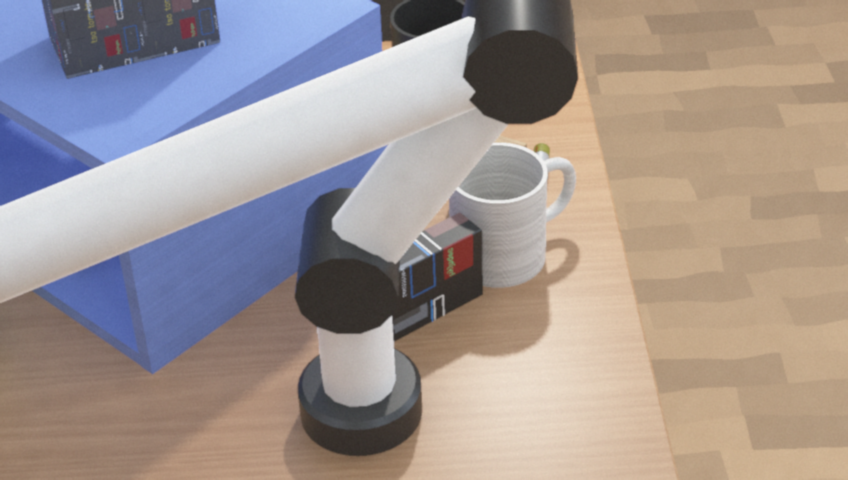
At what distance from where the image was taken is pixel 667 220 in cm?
240.2

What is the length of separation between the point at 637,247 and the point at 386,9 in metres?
0.616

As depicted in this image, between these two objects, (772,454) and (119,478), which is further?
(772,454)

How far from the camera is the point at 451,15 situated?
4.776 feet

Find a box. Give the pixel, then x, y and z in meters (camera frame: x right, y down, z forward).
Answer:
(438, 274), at (0.011, 0.026, 1.244)

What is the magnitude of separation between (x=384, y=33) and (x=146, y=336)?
2.722ft

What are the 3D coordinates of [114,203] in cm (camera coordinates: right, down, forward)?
(-17.9, -2.1, 94.5)

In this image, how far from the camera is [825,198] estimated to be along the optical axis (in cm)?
243.0

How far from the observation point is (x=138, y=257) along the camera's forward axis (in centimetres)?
116.8

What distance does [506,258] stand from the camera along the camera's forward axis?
1.279 metres

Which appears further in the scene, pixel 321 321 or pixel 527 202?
pixel 527 202

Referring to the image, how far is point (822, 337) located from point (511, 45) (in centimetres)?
137.0

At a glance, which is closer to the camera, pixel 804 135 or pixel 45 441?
pixel 45 441

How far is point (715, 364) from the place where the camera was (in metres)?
2.169

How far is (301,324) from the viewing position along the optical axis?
127.2 centimetres

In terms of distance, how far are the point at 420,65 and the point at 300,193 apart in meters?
0.342

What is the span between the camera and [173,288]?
1211mm

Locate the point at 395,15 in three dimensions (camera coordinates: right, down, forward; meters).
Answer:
(-0.025, -0.196, 1.433)
